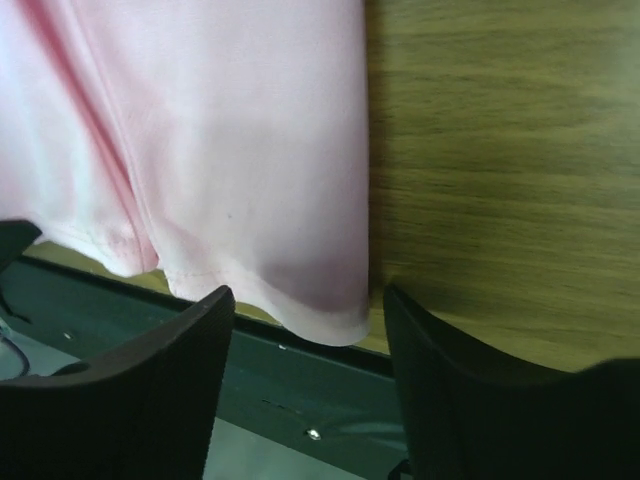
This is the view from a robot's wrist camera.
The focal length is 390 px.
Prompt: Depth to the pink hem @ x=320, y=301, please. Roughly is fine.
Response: 15 centimeters

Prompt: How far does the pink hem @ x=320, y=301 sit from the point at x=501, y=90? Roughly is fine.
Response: 9 centimeters

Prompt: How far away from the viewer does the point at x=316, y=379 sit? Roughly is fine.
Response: 21 centimeters

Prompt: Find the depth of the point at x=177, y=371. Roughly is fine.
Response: 9 centimeters

